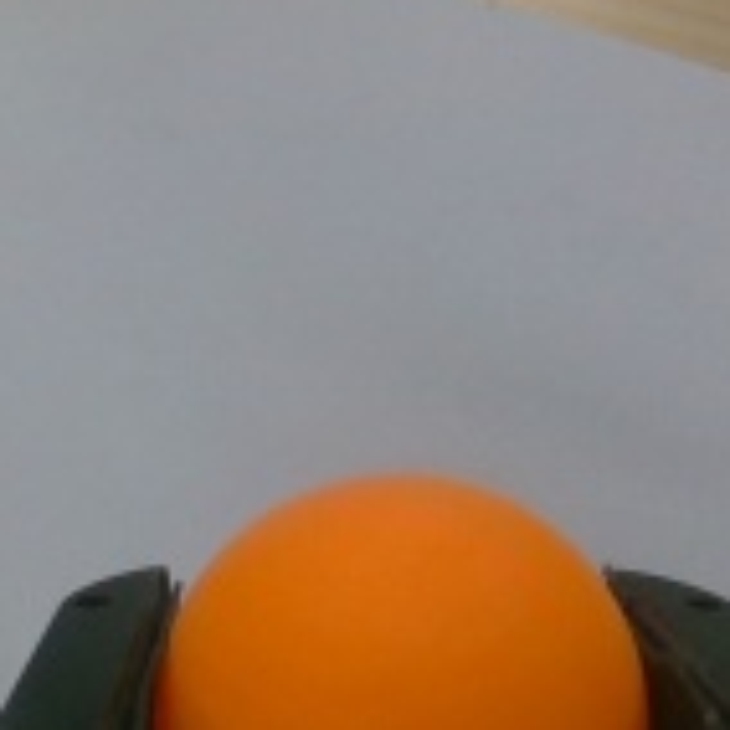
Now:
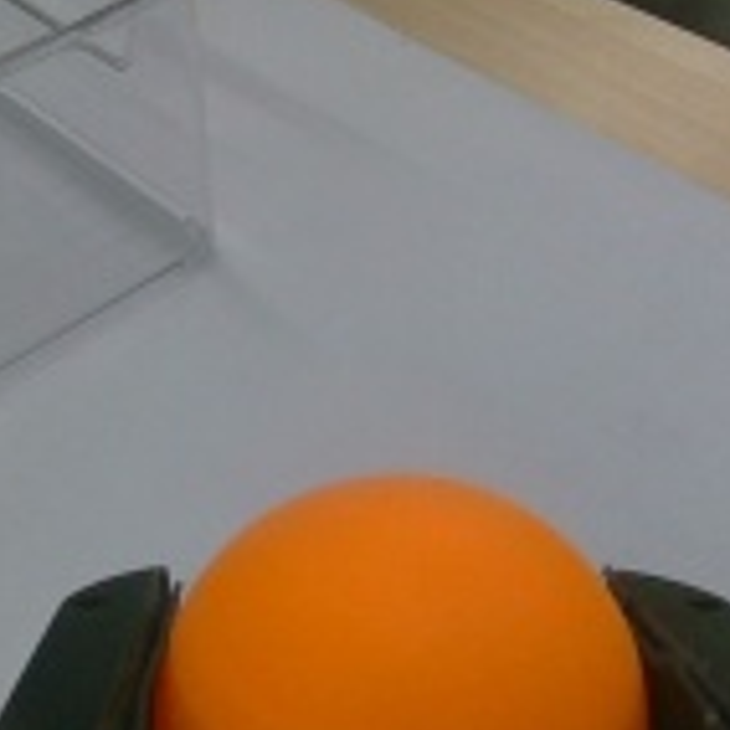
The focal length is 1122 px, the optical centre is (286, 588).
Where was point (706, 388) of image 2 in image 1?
[209, 87]
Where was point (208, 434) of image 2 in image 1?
out of view
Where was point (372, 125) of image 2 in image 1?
out of view
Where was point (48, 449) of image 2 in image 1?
out of view
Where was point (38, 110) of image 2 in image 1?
out of view
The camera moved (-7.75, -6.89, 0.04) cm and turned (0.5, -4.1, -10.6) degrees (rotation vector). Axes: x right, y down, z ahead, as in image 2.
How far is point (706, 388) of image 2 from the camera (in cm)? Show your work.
Match in image 1: (209, 87)
Lens distortion: small
Without the rotation = (209, 87) rotated by (-0.5, 4.1, 10.6) degrees = (381, 100)
Disparity in x = 381 − 706 = -325 px
Pixels from centre = 381 − 286 = 95 px
Depth = (focal length × move right − pixels from centre × move ahead) / disparity = (1122 × (-7.75) − 95 × 0.04) / (-325) = (-8695.5 − 3.8) / (-325) = -8699.3 / (-325) = 26.8 cm
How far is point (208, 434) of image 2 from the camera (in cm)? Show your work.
Match in image 1: out of view, so can't triangulate
Estimated depth ≈ 26.4 cm
